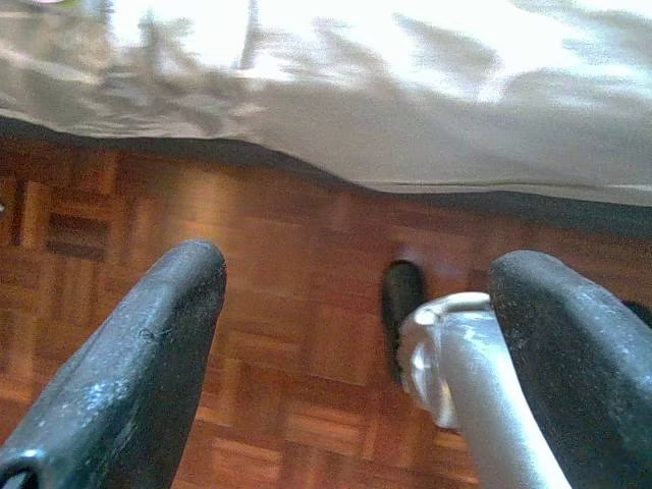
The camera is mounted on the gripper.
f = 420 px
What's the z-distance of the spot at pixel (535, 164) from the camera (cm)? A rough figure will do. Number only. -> 29
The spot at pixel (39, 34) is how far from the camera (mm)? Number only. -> 271
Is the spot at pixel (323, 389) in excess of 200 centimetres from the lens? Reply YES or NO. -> NO
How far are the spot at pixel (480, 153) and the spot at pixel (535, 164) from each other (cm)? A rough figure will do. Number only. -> 4
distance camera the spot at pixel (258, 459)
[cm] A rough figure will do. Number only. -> 73
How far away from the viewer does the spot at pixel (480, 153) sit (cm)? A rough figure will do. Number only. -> 29
